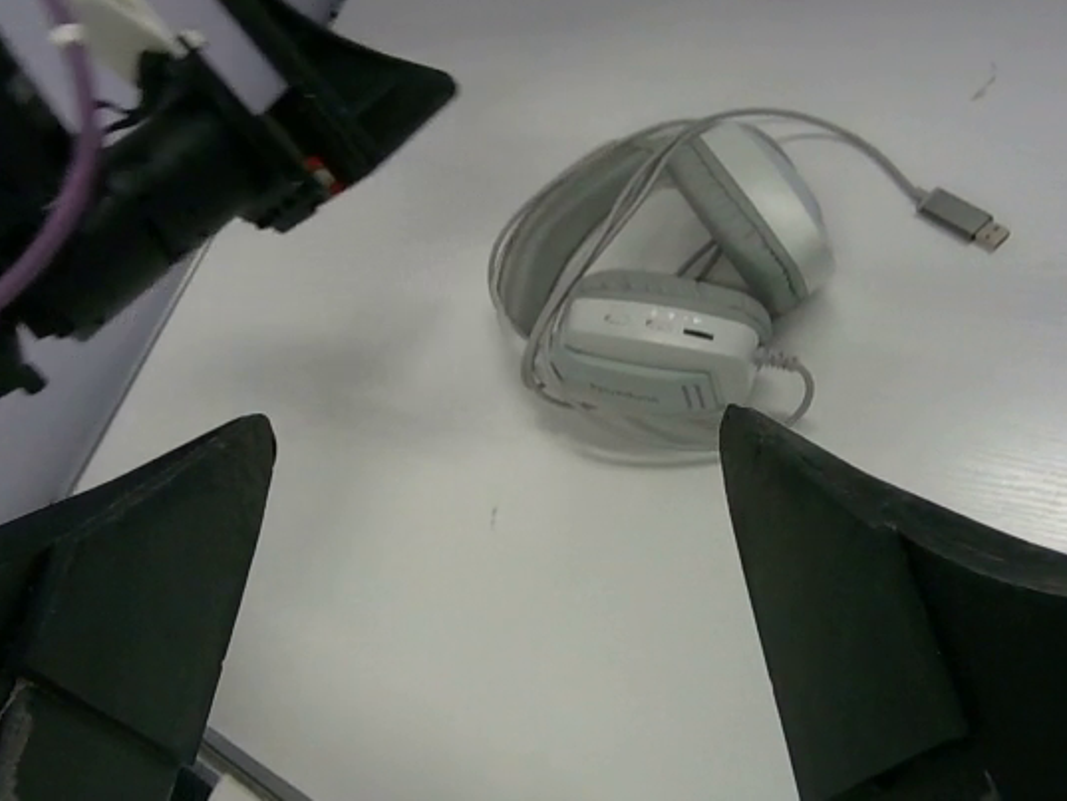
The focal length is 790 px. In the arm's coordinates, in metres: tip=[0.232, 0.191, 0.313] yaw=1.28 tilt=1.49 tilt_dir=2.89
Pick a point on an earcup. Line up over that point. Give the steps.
Earcup: pixel (622, 285)
Spot straight below the gripper: (812, 686)
Offset right in the image ≈ -0.036 m
Offset up in the image ≈ 0.175 m
Image right, in the arm's axes = (cos(yaw), sin(yaw)) = (cos(1.28), sin(1.28)) = (0.287, 0.958)
Image up, in the arm's axes = (-sin(yaw), cos(yaw)) = (-0.958, 0.287)
Move = offset right × image right + offset up × image up = -0.036 × (0.287, 0.958) + 0.175 × (-0.958, 0.287) = (-0.178, 0.016) m
Target = tip + move = (0.232, 0.191) + (-0.178, 0.016) = (0.054, 0.207) m
Distance to move = √((-0.178)² + 0.016²) = 0.179 m
Lined up already (within 0.02 m)? 0.179 ≥ 0.02, so no
